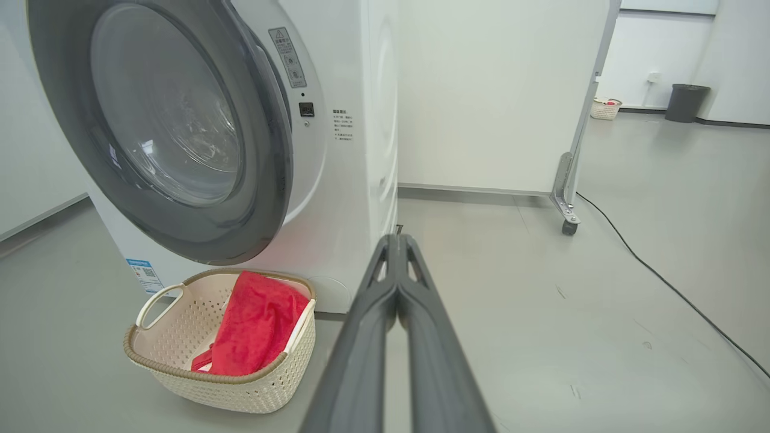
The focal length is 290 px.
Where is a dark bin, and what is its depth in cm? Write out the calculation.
Location: (685, 103)
Endpoints: (670, 99), (701, 106)
Span in pixels = √((701 - 670)² + (106 - 99)²) = 32 px
True span ≈ 22.9 cm
Distance = focal length × true span / span in pixels = 290 × 22.9 / 32 = 207.5 cm
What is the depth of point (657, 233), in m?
0.964
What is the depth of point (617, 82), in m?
2.656
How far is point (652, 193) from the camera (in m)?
1.220
